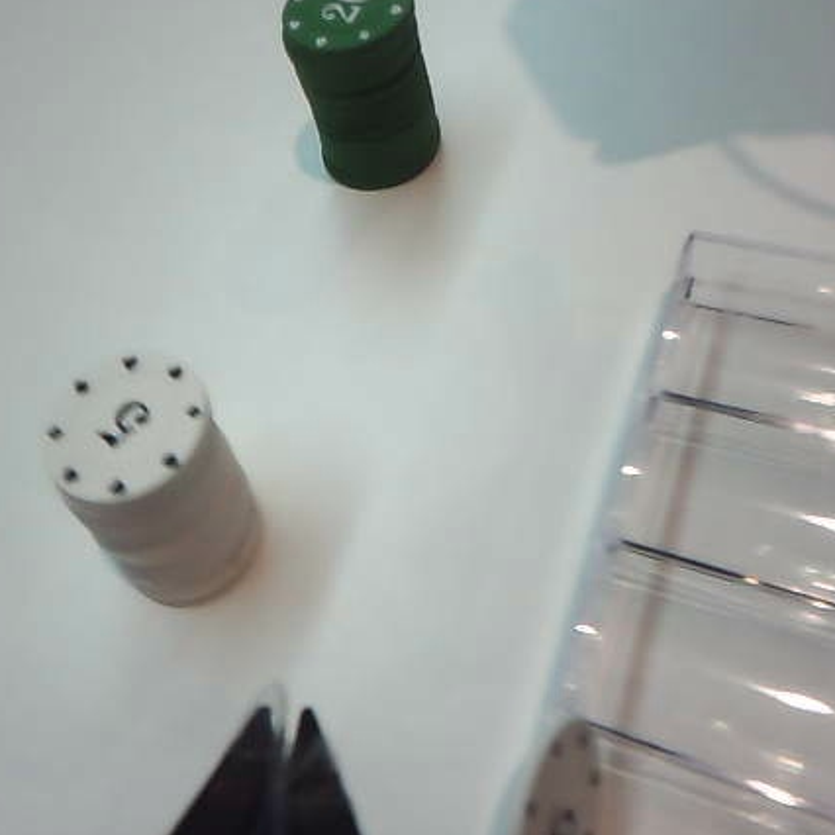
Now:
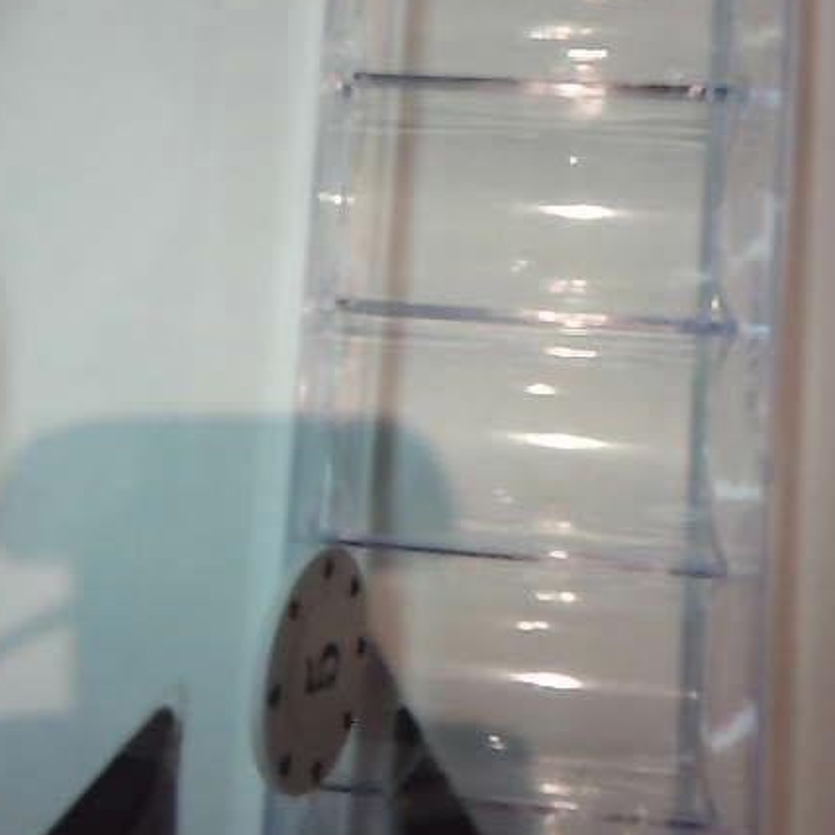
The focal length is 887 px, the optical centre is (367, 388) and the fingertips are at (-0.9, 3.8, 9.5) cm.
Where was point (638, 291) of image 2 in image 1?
out of view
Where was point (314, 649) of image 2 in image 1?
[560, 804]
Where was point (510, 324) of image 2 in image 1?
[764, 594]
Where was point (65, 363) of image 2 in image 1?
[397, 540]
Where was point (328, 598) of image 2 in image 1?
[571, 773]
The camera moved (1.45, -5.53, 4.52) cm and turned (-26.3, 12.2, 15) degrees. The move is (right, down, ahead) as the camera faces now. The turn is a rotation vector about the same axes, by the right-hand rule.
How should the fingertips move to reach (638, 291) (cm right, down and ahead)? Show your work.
In image 1: out of view, so can't triangulate
Depth ≈ 16.4 cm
Right of the camera = (x - centre x) × depth / focal length = (638 - 367) × 16.4 / 887 = 5.0 cm
Down from the camera = (y - centre y) × depth / focal length = (291 - 388) × 16.4 / 887 = -1.8 cm
From the fingertips = (right, down, depth) - fingertips = (5.0, -1.8, 16.4) - (-0.9, 3.8, 9.5) = (5.9, -5.6, 6.9) cm
Between the fingers? no
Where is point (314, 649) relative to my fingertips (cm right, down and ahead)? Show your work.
In image 1: (560, 804)
Lens distortion: small
Without the rotation = (560, 804) rotated by (26.3, -12.2, -15) degrees = (398, 335)
Parallax in y = 335 - 649 = -314 px
Pixels from centre = 335 - 388 = -53 px
Depth = (focal length × move down - pixels from centre × move ahead) / parallax = (887 × (-5.53) - (-53) × 4.52) / (-314) = (-4905.11 - (-239.56)) / (-314) = -4665.55 / (-314) = 14.9 cm
Right of the camera = (x - centre x) × depth / focal length = (314 - 367) × 14.9 / 887 = -0.9 cm
Down from the camera = (y - centre y) × depth / focal length = (649 - 388) × 14.9 / 887 = 4.4 cm
From the fingertips = (right, down, depth) - fingertips = (-0.9, 4.4, 14.9) - (-0.9, 3.8, 9.5) = (0.0, 0.6, 5.4) cm
Between the fingers? no
